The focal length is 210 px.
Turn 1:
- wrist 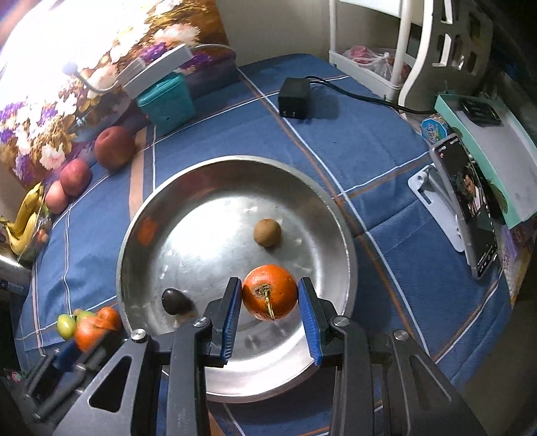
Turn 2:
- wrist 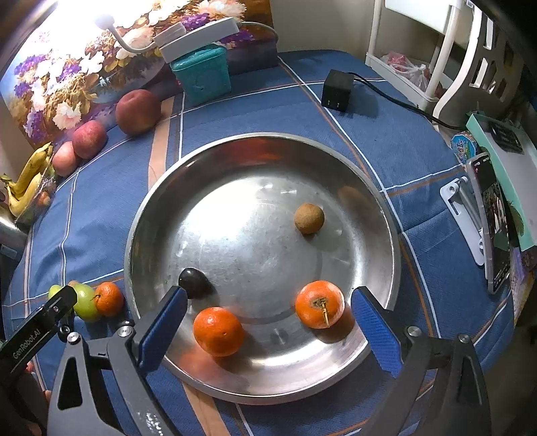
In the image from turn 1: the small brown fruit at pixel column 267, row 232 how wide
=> about 2.5 cm
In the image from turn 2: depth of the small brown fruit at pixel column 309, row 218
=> about 16.0 cm
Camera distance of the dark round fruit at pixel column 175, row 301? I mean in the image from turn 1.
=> about 16.8 cm
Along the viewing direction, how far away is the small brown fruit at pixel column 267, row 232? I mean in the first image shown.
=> about 17.7 cm
